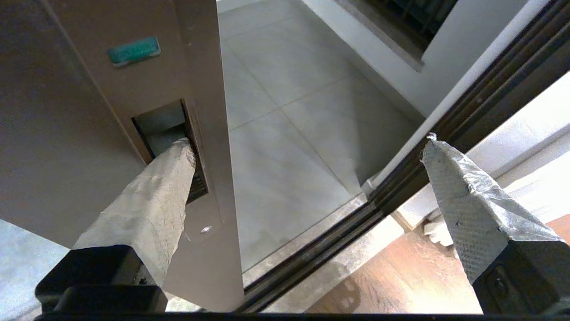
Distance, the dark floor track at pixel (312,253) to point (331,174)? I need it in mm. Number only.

379

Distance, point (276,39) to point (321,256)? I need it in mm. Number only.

1246

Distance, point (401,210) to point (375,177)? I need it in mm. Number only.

183

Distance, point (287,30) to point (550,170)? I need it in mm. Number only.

1476

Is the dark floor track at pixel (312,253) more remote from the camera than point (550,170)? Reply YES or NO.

YES

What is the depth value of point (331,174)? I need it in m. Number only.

1.313

